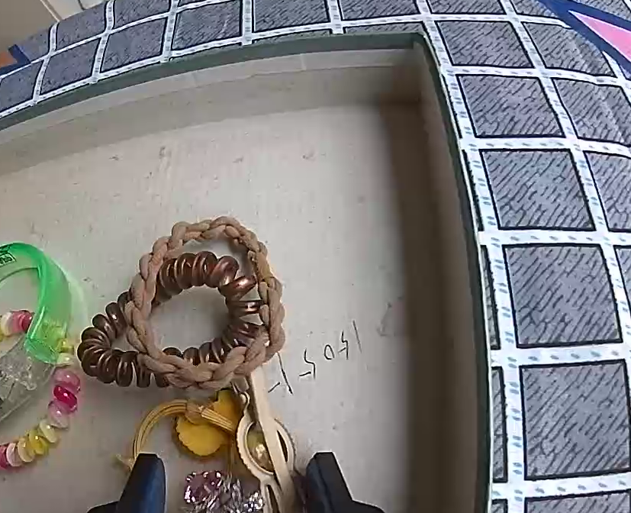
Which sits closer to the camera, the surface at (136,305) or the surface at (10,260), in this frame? The surface at (136,305).
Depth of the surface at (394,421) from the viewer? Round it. 13 cm.
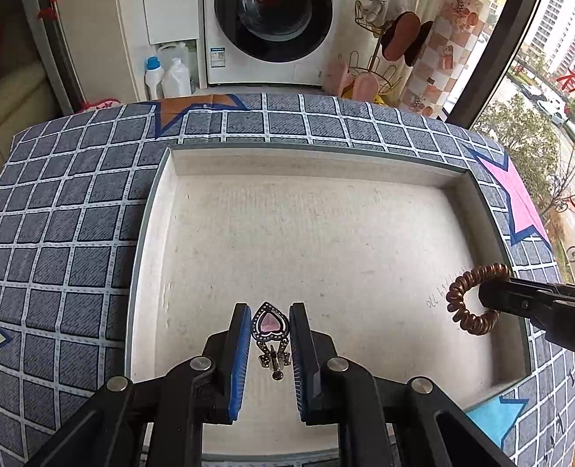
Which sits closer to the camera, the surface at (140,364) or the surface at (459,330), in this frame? The surface at (140,364).
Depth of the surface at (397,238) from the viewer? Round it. 21 cm.
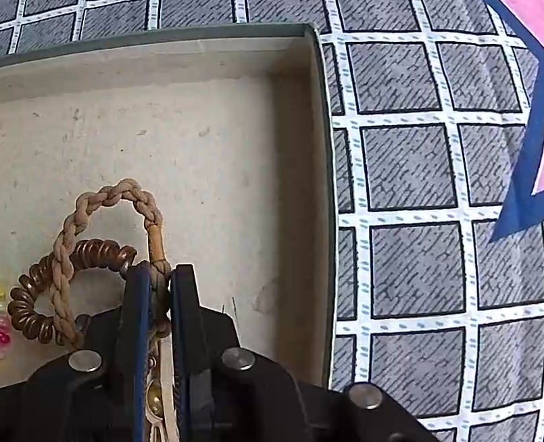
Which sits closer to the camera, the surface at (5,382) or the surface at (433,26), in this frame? The surface at (5,382).
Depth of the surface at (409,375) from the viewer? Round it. 14 cm.
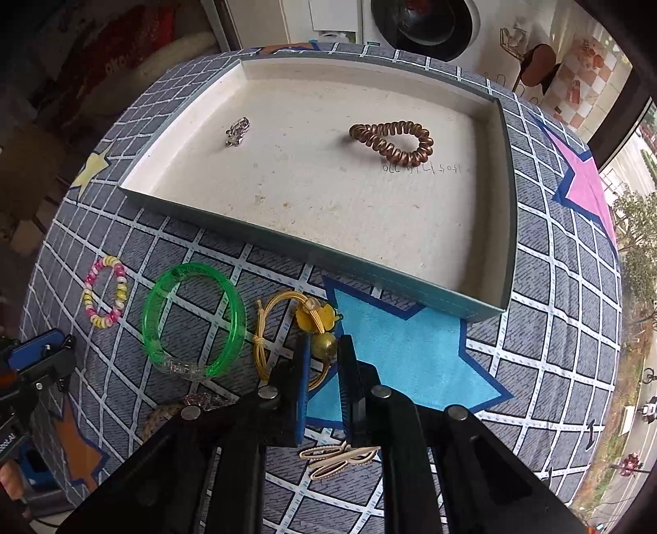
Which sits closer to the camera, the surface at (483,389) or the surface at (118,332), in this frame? The surface at (483,389).
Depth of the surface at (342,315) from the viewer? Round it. 14 cm.
